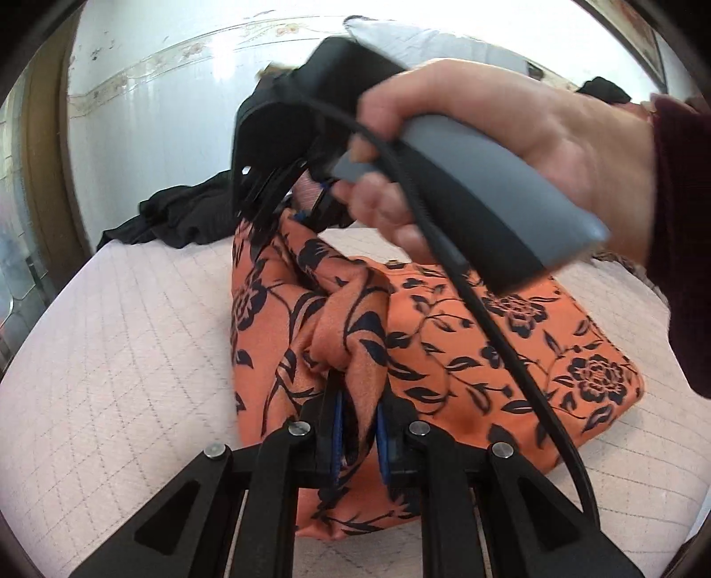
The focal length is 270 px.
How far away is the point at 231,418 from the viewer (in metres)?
0.178

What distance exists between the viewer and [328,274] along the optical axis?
0.123 m

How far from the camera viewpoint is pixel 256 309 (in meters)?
0.149

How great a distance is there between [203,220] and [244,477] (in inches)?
17.11

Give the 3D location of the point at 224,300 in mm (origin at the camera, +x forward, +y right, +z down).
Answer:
(301, -155, -5)

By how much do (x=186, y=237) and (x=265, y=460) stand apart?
44.7 centimetres

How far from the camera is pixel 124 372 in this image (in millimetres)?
195

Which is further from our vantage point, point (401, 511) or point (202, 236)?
point (202, 236)

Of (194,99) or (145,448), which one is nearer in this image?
(145,448)

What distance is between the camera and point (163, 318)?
0.880 feet

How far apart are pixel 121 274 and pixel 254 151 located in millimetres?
419

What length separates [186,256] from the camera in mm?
389

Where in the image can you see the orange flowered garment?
[544, 363]

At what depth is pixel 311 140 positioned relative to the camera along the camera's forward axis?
0.445ft

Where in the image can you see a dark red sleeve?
(685,230)

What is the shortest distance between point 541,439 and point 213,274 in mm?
416

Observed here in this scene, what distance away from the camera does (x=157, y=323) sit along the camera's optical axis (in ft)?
0.857

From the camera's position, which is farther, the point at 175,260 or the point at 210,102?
the point at 210,102

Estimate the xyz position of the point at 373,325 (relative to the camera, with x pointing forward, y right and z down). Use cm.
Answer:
(10.2, 0.7, 0.8)
